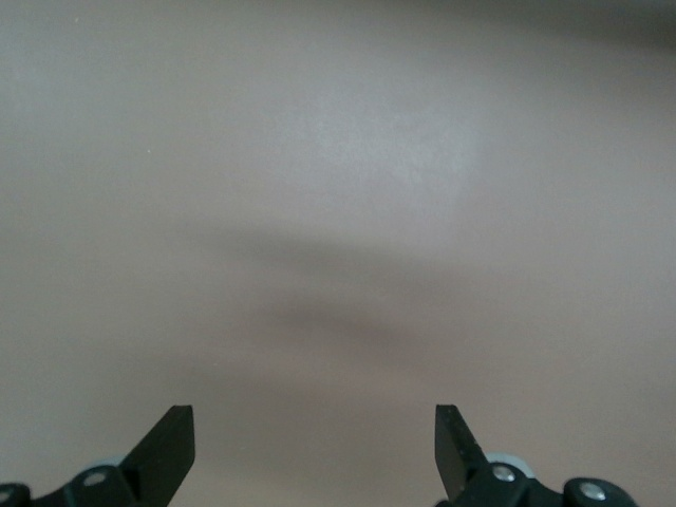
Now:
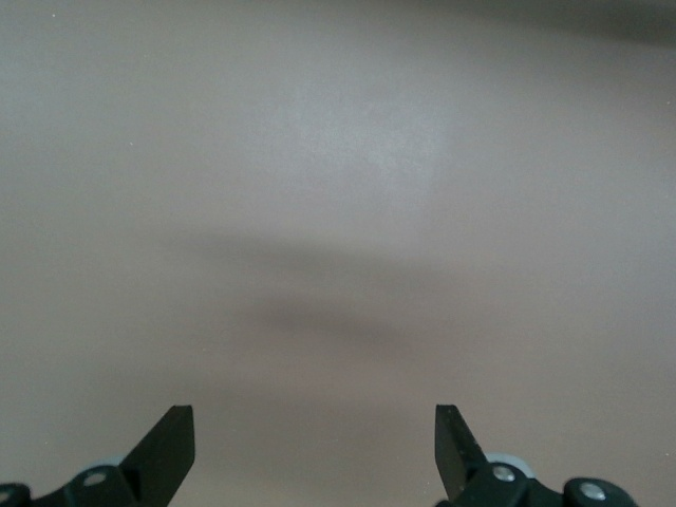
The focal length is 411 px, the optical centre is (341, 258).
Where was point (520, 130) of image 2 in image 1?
[556, 146]
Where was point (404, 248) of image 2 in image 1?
[426, 268]
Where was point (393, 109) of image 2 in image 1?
[420, 121]
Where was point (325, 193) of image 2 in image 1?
[346, 207]
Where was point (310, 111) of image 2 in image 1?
[333, 121]
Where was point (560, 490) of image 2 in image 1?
on the gripper
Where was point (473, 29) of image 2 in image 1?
[509, 38]
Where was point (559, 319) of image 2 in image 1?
[591, 349]
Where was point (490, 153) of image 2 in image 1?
[523, 170]
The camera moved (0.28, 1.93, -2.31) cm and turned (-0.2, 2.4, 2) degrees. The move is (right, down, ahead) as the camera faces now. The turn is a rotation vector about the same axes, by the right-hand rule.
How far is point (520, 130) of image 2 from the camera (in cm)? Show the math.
Match in image 1: (556, 146)
Lens distortion: small
Without the rotation = (556, 146) rotated by (0.2, -2.4, -2) degrees = (531, 140)
Parallax in x = 531 - 520 = 11 px
Pixels from centre = 531 - 341 = 190 px
Depth = (focal length · move right - pixels from centre · move ahead) / parallax = (411 · 0.28 - 190 · (-2.31)) / 11 = (115.08 - (-438.9)) / 11 = 553.98 / 11 = 50.4 cm
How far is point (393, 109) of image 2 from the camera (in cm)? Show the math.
Match in image 1: (420, 121)
Lens distortion: small
Without the rotation = (420, 121) rotated by (0.2, -2.4, -2) degrees = (398, 118)
Parallax in y = 118 - 109 = 9 px, too small to triangulate
Estimated depth ≈ 50.9 cm
